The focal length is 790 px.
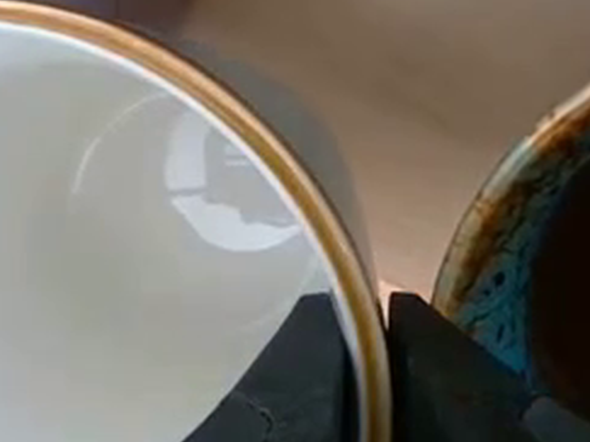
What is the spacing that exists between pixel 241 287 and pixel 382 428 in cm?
6.6

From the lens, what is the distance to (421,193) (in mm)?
222

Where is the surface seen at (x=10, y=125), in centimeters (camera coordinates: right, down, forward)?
(-4.7, -1.6, 13.0)

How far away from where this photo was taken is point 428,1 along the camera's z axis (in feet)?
0.677

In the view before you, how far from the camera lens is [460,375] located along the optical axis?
0.079m

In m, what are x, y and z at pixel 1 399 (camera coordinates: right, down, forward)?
(-0.053, 0.032, 0.142)

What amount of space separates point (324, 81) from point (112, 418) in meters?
0.119

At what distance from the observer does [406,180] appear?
223mm

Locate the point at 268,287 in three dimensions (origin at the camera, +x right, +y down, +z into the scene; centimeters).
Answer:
(-0.5, 1.2, 14.7)

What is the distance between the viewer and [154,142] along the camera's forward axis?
14.2 cm

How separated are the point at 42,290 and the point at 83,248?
0.011 meters

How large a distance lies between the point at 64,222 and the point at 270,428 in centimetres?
9.1

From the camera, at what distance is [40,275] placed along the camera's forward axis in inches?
5.80

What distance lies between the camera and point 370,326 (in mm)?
87

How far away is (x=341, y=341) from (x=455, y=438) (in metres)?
0.022

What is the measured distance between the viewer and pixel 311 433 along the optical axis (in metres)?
0.069

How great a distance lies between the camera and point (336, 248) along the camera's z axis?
0.292 ft
